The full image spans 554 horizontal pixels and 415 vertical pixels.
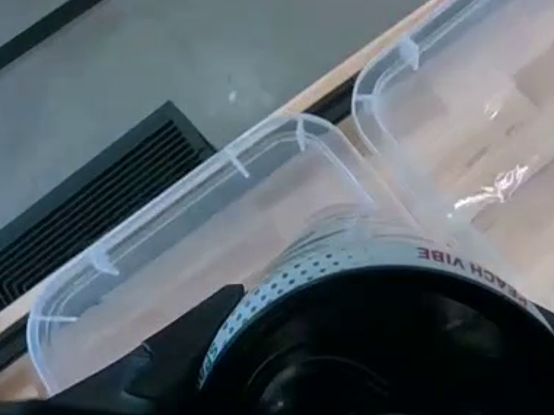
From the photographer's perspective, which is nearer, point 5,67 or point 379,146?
point 379,146

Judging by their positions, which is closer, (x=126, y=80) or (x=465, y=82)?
(x=465, y=82)

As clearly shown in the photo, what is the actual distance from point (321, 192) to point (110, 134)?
3.933 ft

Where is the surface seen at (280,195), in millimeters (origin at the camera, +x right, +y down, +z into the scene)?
(4, -9, 390)

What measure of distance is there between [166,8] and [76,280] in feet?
4.687

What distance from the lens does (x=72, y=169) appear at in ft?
4.744

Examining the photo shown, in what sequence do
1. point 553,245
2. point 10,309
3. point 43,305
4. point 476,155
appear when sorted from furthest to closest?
point 10,309, point 476,155, point 553,245, point 43,305

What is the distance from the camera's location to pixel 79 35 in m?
1.547

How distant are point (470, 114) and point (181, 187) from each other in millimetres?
252

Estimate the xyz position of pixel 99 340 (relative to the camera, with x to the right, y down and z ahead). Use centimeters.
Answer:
(-14.2, 10.8, 39.3)

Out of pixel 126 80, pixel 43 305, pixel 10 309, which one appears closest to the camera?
pixel 43 305

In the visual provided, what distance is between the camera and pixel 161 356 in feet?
0.236

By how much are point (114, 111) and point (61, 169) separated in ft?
0.756

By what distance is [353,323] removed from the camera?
7.5cm

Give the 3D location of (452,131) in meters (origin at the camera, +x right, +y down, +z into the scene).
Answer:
(0.143, -0.062, 0.374)

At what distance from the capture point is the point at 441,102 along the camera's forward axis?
38.1 cm

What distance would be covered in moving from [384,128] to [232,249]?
0.521 ft

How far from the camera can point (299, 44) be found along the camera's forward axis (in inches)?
54.33

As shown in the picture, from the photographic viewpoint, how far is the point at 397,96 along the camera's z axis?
0.390m

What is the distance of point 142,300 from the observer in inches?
15.50

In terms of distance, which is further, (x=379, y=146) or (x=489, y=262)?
(x=379, y=146)

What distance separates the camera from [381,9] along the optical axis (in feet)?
4.434

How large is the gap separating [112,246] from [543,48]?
0.361 m
